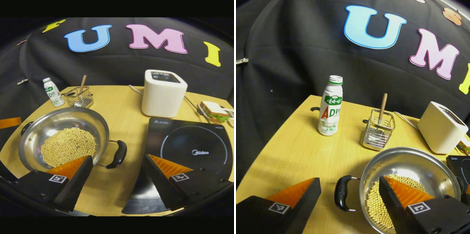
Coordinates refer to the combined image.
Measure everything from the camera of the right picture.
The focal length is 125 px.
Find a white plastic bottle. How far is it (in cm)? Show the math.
Location: (330, 107)
Endpoints: (320, 104), (340, 107)
Size in pixels = √((340 − 320)² + (107 − 104)²) = 20 px
True size ≈ 5.5 cm
Depth = focal length × true size / size in pixels = 125 × 5.5 / 20 = 34.4 cm
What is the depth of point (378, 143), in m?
0.360
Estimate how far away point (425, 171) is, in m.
0.284
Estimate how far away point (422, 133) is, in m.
0.518
